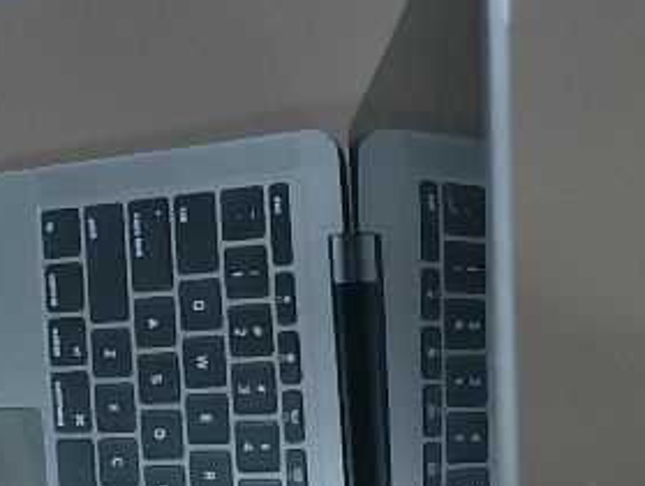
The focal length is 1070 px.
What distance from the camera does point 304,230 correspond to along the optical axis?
0.367 m

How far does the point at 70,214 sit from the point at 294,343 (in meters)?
0.099

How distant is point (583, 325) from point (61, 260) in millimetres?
191

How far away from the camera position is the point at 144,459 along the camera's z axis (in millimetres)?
386

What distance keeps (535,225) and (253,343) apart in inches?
4.12

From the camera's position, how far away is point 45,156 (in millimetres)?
416

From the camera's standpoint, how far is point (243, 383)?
1.221ft

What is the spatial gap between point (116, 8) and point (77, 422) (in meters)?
0.151

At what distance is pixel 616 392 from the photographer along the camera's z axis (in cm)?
33.3

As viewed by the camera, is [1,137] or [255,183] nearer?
[255,183]

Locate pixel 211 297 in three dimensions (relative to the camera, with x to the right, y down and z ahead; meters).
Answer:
(-0.038, 0.019, 0.378)

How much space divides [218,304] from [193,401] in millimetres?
36

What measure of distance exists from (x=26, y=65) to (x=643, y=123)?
22.9cm

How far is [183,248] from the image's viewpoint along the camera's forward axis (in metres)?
0.384

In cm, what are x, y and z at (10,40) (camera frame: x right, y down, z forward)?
(-11.5, -7.5, 42.3)

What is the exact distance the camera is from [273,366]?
0.368 metres

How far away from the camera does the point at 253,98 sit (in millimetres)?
384

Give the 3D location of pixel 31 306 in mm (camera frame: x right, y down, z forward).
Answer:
(-107, 24, 408)

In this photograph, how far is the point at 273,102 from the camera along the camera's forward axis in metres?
0.381
